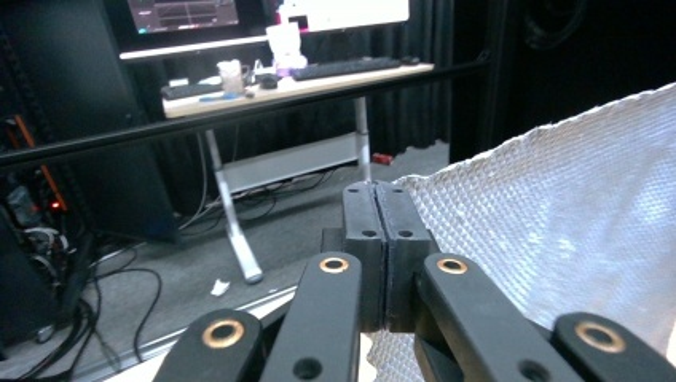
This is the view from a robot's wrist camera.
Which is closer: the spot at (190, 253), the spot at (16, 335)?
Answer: The spot at (16, 335)
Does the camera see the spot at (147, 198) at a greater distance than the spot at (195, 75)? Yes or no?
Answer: No
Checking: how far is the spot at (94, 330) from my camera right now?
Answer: 125 cm
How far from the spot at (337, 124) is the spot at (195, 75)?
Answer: 85 cm
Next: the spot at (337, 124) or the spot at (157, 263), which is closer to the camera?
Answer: The spot at (157, 263)
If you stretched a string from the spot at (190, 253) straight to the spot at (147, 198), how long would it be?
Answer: 36 cm
